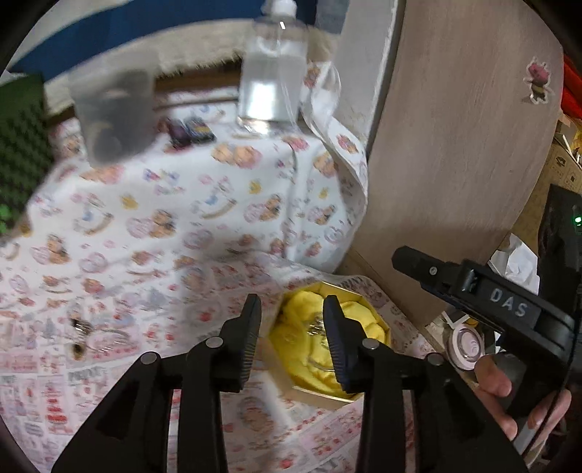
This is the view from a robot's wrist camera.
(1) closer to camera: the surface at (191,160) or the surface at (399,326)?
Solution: The surface at (191,160).
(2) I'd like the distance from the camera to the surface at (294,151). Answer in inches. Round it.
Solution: 9 inches.
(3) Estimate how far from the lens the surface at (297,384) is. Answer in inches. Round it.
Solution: 6 inches.
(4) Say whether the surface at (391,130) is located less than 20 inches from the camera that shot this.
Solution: Yes.
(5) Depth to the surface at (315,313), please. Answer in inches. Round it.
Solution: 9 inches.
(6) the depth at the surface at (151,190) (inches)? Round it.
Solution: 7 inches.
